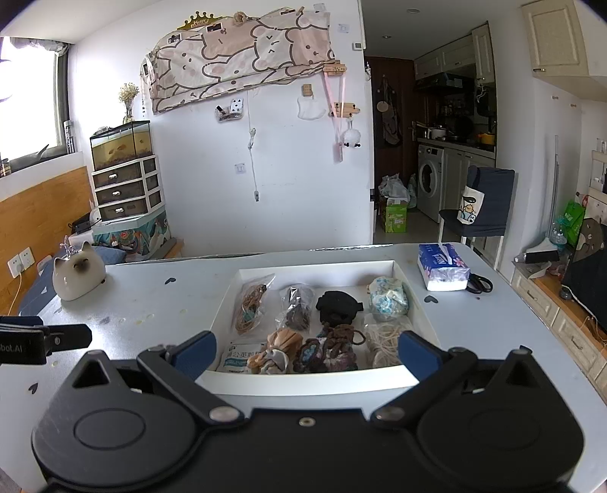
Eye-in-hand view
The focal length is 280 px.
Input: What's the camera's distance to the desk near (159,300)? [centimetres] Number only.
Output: 57
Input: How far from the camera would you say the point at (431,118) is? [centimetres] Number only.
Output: 308
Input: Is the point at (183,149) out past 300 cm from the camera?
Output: No
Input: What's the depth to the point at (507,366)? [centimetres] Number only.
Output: 7
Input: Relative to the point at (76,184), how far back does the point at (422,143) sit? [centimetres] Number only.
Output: 172
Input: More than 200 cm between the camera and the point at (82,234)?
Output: No
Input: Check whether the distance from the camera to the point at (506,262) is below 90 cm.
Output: No
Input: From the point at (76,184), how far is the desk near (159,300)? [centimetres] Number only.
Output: 138
